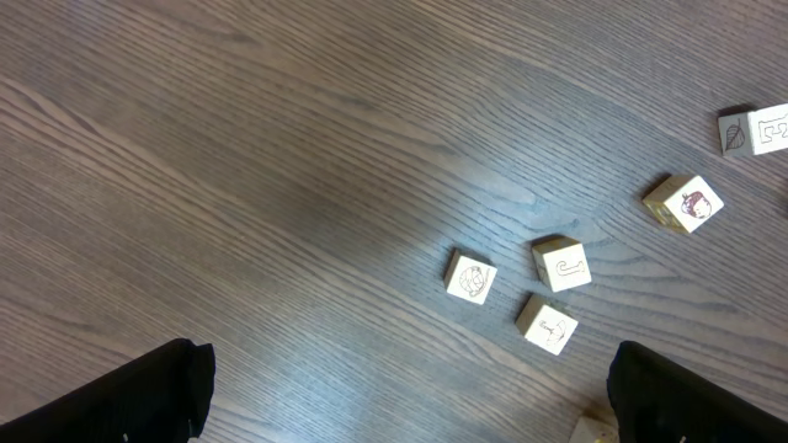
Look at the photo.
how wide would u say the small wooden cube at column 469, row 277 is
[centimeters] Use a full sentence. The real width of the small wooden cube at column 469, row 277 is roughly 3 cm.
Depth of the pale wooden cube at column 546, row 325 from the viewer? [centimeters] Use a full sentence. The estimated depth of the pale wooden cube at column 546, row 325 from the camera is 30 cm.
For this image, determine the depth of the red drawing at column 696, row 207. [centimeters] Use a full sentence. The red drawing at column 696, row 207 lies at roughly 28 cm from the camera.
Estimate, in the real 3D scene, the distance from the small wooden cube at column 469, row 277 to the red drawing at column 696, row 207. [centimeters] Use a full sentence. The Euclidean distance from the small wooden cube at column 469, row 277 to the red drawing at column 696, row 207 measures 17 cm.
